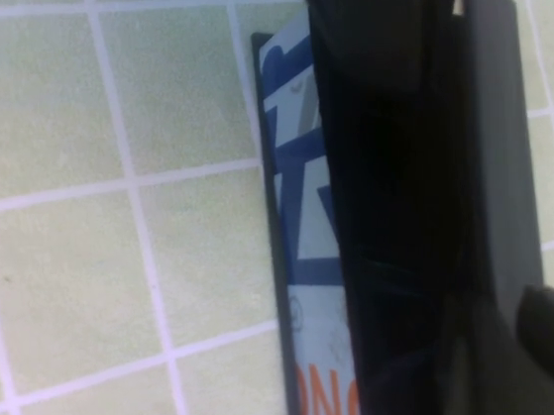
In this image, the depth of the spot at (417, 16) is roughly 120 millimetres.
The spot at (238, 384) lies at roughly 172 millimetres from the camera.
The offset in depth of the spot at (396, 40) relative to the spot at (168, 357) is -41 millimetres.
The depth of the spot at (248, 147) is 180 millimetres.
